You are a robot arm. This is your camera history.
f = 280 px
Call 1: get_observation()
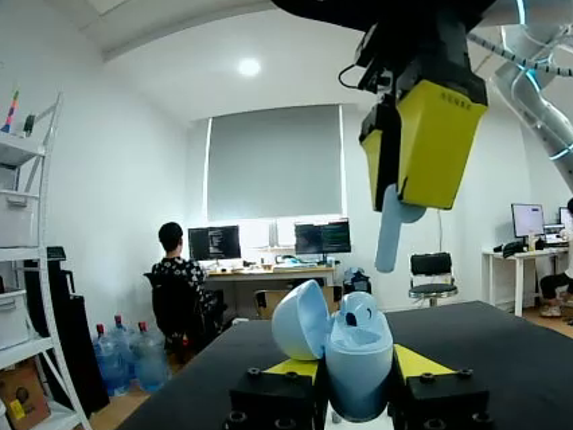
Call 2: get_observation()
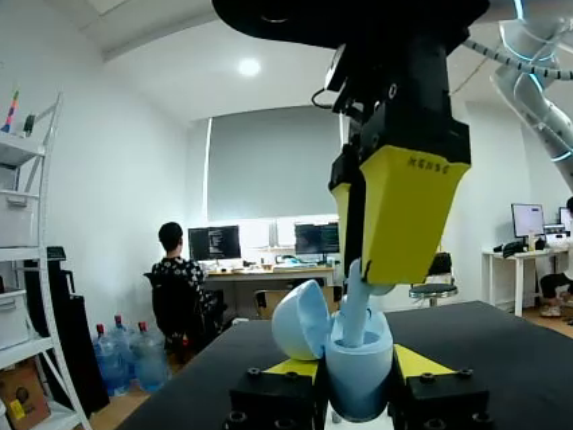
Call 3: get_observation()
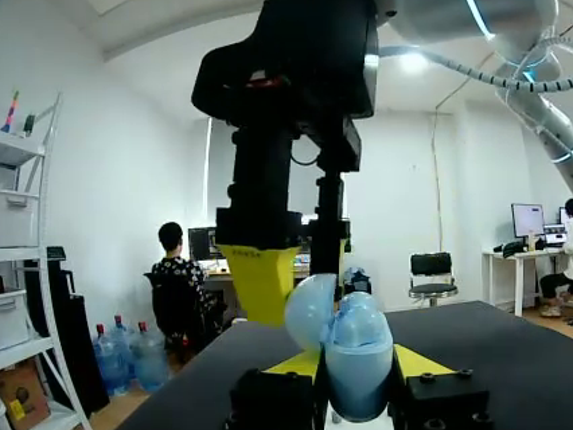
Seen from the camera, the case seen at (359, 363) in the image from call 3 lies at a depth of eight centimetres.
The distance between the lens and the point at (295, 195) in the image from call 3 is three hundred one centimetres.
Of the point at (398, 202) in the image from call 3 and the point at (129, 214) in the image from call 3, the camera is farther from the point at (398, 202) in the image from call 3.
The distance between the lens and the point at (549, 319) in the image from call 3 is one hundred sixty-nine centimetres.
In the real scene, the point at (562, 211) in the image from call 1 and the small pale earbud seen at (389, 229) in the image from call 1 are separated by three hundred eighty-seven centimetres, point to point.
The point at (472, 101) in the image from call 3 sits two hundred fifty-four centimetres from the camera.
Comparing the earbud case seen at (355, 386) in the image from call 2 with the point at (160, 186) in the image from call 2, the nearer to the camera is the earbud case seen at (355, 386) in the image from call 2.
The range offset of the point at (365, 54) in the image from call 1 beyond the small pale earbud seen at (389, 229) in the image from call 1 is four centimetres.
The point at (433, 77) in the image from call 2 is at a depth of seven centimetres.
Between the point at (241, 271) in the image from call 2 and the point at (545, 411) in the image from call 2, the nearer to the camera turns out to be the point at (545, 411) in the image from call 2.
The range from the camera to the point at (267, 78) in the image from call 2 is two hundred fifty centimetres.
